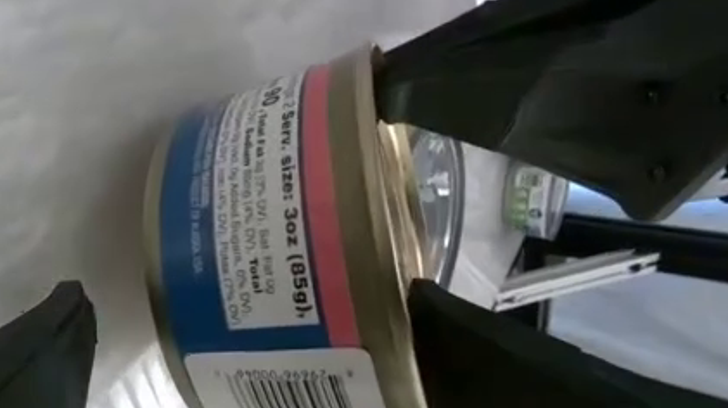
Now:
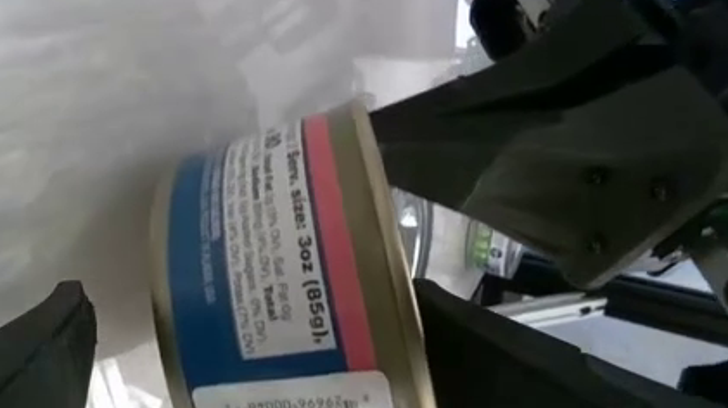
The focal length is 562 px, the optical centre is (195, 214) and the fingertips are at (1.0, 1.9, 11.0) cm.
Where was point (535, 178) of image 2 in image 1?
[579, 104]
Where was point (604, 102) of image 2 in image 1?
[650, 10]
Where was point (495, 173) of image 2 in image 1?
[534, 103]
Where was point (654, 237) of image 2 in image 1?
[726, 154]
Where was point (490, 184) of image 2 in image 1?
[530, 115]
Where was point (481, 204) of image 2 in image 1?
[522, 140]
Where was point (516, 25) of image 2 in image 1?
out of view
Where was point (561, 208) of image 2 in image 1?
[613, 134]
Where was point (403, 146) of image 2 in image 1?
[429, 82]
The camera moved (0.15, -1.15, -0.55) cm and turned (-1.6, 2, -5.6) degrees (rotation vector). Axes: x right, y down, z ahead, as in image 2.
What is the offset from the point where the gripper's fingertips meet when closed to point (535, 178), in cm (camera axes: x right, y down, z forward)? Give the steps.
In image 1: (579, 104)
Lens distortion: small
Corrected for the turn = (579, 104) rotated by (1.6, -2, 5.6) degrees = (562, 127)
Shift in y = 127 - 178 = -51 px
Pixels from centre = 127 - 214 = -87 px
Depth = (focal length × move down - pixels from centre × move ahead) / shift = (562 × (-1.15) - (-87) × (-0.55)) / (-51) = (-646.3 - 47.85) / (-51) = -694.15 / (-51) = 13.6 cm
Right of the camera = (x - centre x) × depth / focal length = (535 - 195) × 13.6 / 562 = 8.2 cm
Down from the camera = (y - centre y) × depth / focal length = (178 - 214) × 13.6 / 562 = -0.9 cm
From the fingertips = (right, down, depth) - fingertips = (8.2, -0.9, 13.6) - (1.0, 1.9, 11.0) = (7.2, -2.8, 2.6) cm
Between the fingers? no
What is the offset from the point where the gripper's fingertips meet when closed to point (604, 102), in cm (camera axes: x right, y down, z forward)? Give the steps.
In image 1: (650, 10)
Lens distortion: small
Corrected for the turn = (650, 10) rotated by (1.6, -2, 5.6) degrees = (640, 42)
Shift in y = 42 - 102 = -60 px
Pixels from centre = 42 - 214 = -172 px
Depth = (focal length × move down - pixels from centre × move ahead) / shift = (562 × (-1.15) - (-172) × (-0.55)) / (-60) = (-646.3 - 94.6) / (-60) = -740.9 / (-60) = 12.3 cm
Right of the camera ≈ 9.1 cm
Down from the camera ≈ -2.5 cm
From the fingertips = (right, down, depth) - fingertips = (9.1, -2.5, 12.3) - (1.0, 1.9, 11.0) = (8.1, -4.4, 1.3) cm
Between the fingers? no
